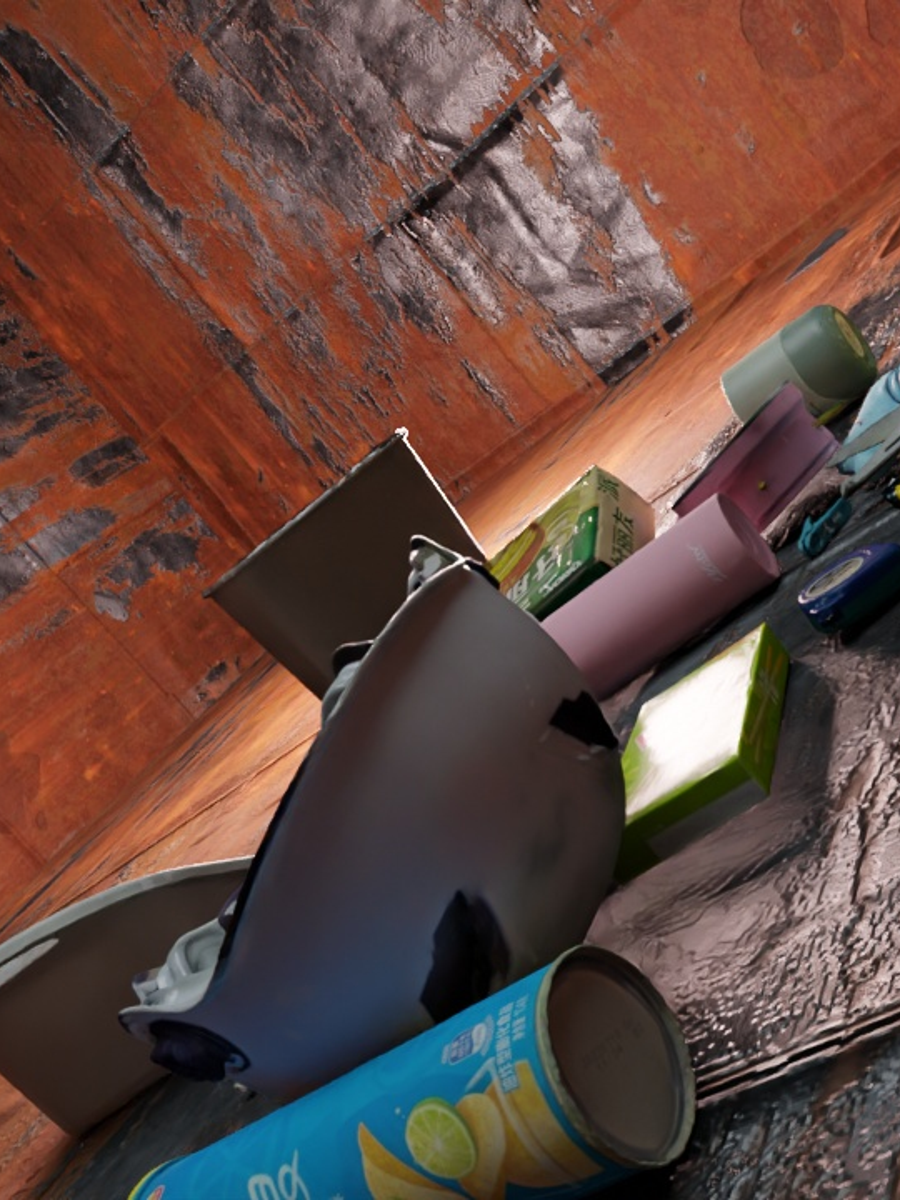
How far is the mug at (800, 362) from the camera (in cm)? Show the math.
Edge pixels: (737, 419), (862, 334)
Physical size ≈ 12.4 cm
Apparent size = √((862 - 737)² + (419 - 334)²) = 151 px
Focal length ≈ 1530 px
Distance = focal length · physical size / apparent size = 1530 · 12.4 / 151 = 125.6 cm
